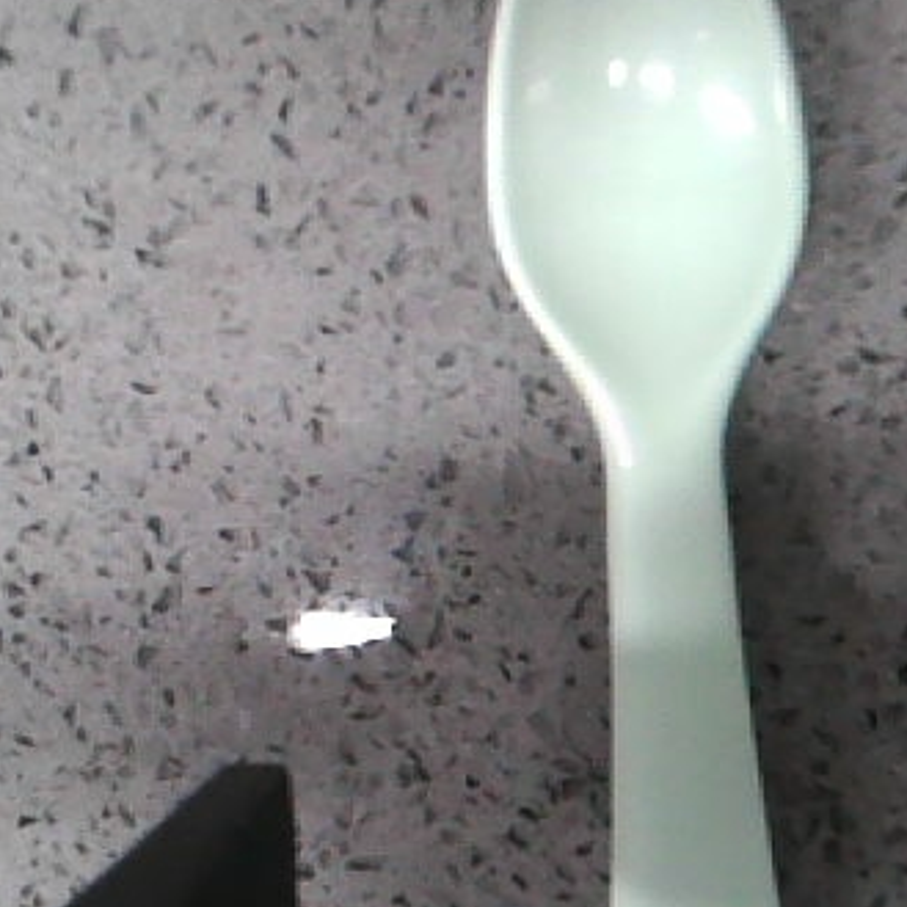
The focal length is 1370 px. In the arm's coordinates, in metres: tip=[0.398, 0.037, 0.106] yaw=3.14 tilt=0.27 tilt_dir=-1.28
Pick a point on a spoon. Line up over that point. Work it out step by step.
Spoon: at (643, 100)
Where the gripper would land: (637, 751)
Error right in the picture ≈ 0.000 m
Error up in the picture ≈ 0.068 m
Picture right, in the arm's axes = (cos(yaw), sin(yaw)) = (cos(3.14), sin(3.14)) = (-1.000, 0.002)
Picture up, in the arm's axes = (-sin(yaw), cos(yaw)) = (-0.002, -1.000)
Move = error right × picture right + error up × picture up = 0.000 × (-1.000, 0.002) + 0.068 × (-0.002, -1.000) = (0.000, -0.068) m
Goal = tip + move = (0.398, 0.037) + (0.000, -0.068) = (0.398, -0.031) m
Distance to move = √(0.000² + (-0.068)²) = 0.068 m
Lined up already (within 0.02 m)? 0.068 ≥ 0.02, so no
